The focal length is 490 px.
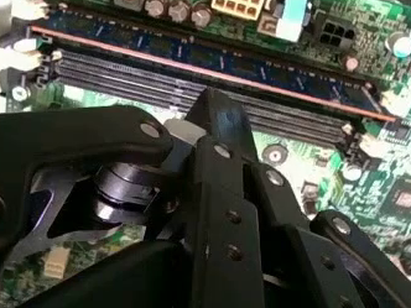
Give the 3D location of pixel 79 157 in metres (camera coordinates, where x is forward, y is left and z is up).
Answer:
(0.093, 0.024, -0.001)

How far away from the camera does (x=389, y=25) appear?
0.647 feet

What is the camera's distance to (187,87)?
20.3 centimetres

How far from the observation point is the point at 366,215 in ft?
0.81

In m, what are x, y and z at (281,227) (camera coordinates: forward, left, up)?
(0.102, -0.016, -0.015)

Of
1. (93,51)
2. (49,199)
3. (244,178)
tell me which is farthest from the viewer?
(93,51)

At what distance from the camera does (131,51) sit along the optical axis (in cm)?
17.2

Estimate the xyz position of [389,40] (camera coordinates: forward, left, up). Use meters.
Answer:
(0.199, -0.075, 0.047)

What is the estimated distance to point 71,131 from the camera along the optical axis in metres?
0.10

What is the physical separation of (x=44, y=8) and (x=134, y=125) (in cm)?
9.2

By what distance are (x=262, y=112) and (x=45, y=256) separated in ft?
0.45

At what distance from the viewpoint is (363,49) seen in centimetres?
20.2

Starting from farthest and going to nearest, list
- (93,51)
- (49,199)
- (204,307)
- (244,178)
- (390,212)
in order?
(390,212)
(93,51)
(244,178)
(49,199)
(204,307)

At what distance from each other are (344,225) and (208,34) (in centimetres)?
10.6

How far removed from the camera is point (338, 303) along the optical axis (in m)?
0.08

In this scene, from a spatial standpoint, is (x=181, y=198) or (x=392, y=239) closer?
(x=181, y=198)

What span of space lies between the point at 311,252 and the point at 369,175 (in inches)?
6.10

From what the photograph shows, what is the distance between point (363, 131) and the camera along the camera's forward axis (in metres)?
0.21

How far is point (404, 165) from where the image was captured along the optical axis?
0.765 ft

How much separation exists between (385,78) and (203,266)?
16.2 cm

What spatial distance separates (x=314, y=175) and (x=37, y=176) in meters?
0.17

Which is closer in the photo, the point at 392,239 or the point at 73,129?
the point at 73,129
